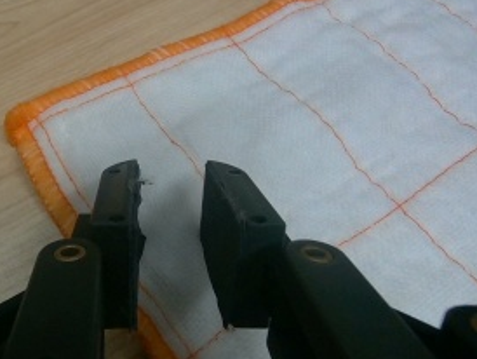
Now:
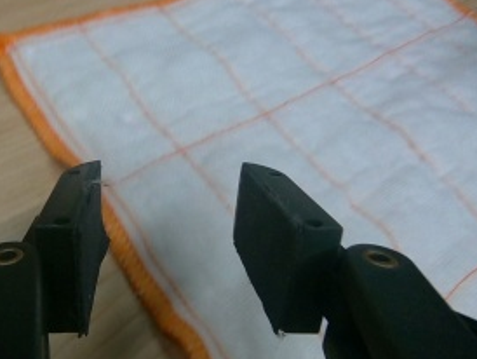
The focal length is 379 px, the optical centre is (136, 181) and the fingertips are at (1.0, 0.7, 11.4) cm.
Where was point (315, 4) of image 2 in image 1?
[443, 14]
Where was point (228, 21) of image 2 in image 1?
[327, 55]
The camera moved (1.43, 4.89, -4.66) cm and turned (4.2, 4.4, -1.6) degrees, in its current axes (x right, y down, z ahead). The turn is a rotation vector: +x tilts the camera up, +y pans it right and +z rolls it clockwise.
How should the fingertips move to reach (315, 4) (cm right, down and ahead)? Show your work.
Match in image 1: (443, 14)
Lens distortion: small
Corrected for the turn = (443, 14) rotated by (-4.2, -4.4, 1.6) degrees = (394, 62)
Parallax in x = 394 - 315 = 79 px
Pixels from centre = 394 - 136 = 258 px
Depth = (focal length × move right - pixels from centre × move ahead) / parallax = (379 × 1.43 - 258 × (-4.66)) / 79 = (541.97 - (-1202.28)) / 79 = 1744.25 / 79 = 22.1 cm
Right of the camera ≈ 10.5 cm
Down from the camera ≈ -10.4 cm
Offset = (right, down, depth) - fingertips = (10.5, -10.4, 22.1) - (1.0, 0.7, 11.4) = (9.5, -11.1, 10.7) cm
If I closed now, would that point be between the fingertips? no
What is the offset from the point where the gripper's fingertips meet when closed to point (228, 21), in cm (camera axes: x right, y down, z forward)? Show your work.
Match in image 1: (327, 55)
Lens distortion: small
Corrected for the turn = (327, 55) rotated by (-4.2, -4.4, 1.6) degrees = (291, 94)
Parallax in y = 94 - 21 = 73 px
Pixels from centre = 94 - 181 = -87 px
Depth = (focal length × move down - pixels from centre × move ahead) / parallax = (379 × 4.89 - (-87) × (-4.66)) / 73 = (1853.31 - 405.42) / 73 = 1447.89 / 73 = 19.8 cm
Right of the camera = (x - centre x) × depth / focal length = (228 - 136) × 19.8 / 379 = 4.8 cm
Down from the camera = (y - centre y) × depth / focal length = (21 - 181) × 19.8 / 379 = -8.4 cm
Offset = (right, down, depth) - fingertips = (4.8, -8.4, 19.8) - (1.0, 0.7, 11.4) = (3.8, -9.1, 8.4) cm
If I closed now, would that point be between the fingertips? no
